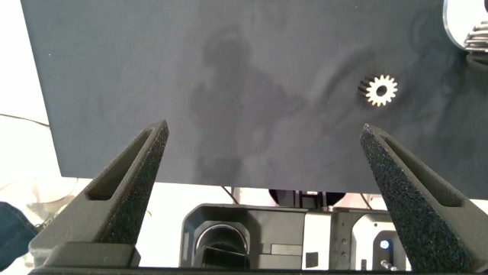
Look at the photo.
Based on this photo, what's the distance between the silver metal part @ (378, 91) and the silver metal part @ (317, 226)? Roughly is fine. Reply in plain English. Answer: They're about 27 centimeters apart.
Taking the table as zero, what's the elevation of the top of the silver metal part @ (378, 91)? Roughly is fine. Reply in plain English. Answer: It reaches 2 centimeters.
